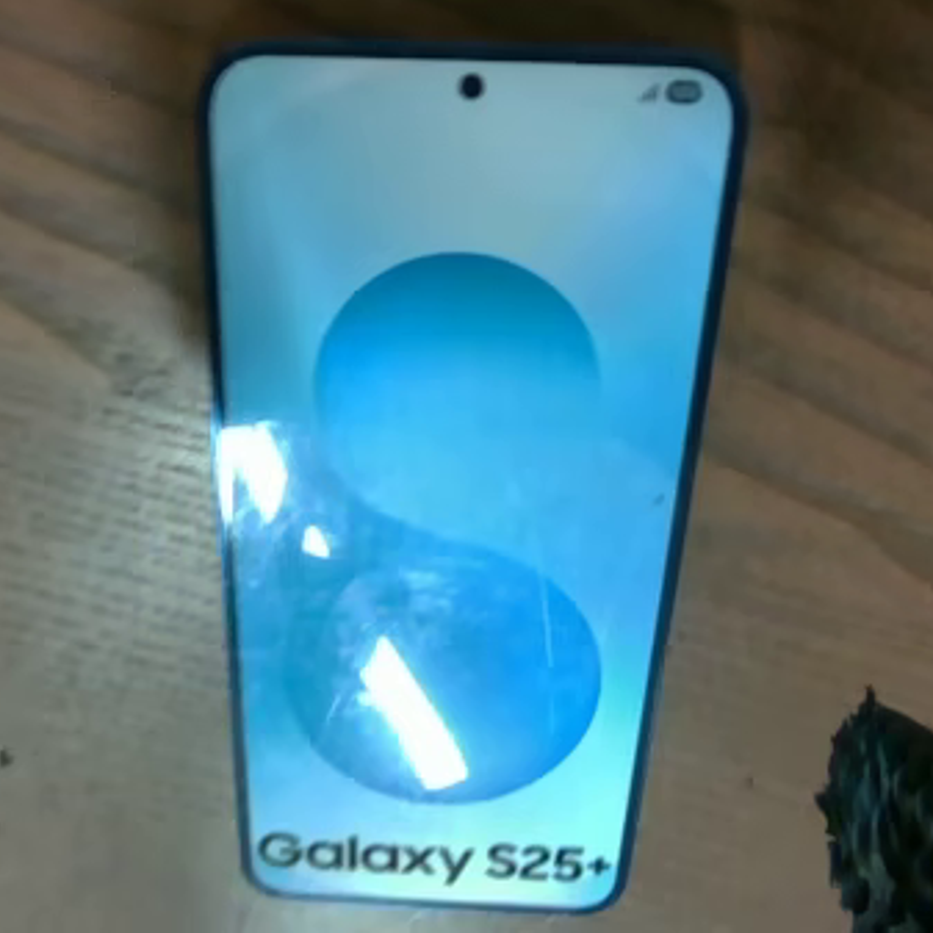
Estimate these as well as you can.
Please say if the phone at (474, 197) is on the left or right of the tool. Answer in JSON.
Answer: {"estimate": "right"}
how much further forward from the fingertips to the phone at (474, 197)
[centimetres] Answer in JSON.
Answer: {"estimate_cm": 5.7}
